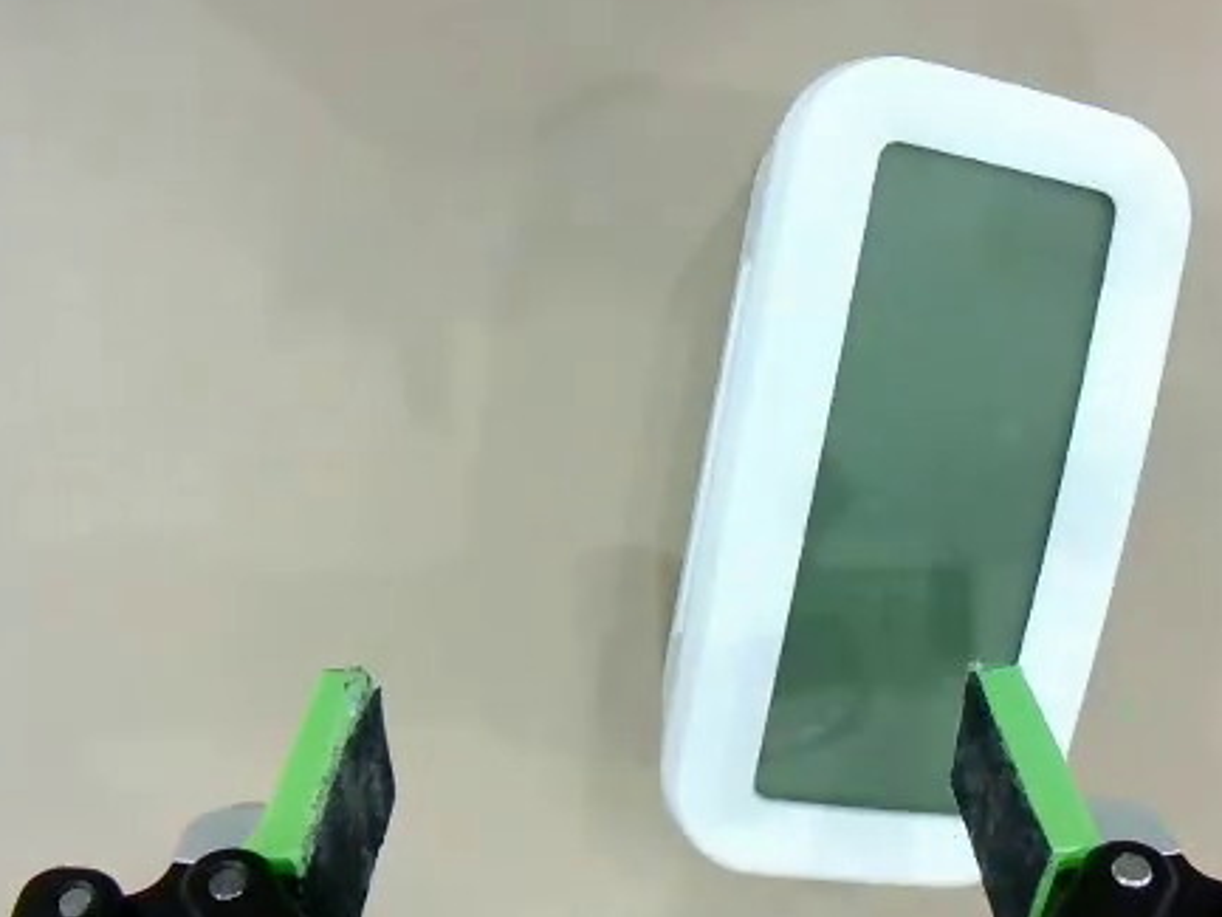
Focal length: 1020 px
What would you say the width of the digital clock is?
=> 71 millimetres.
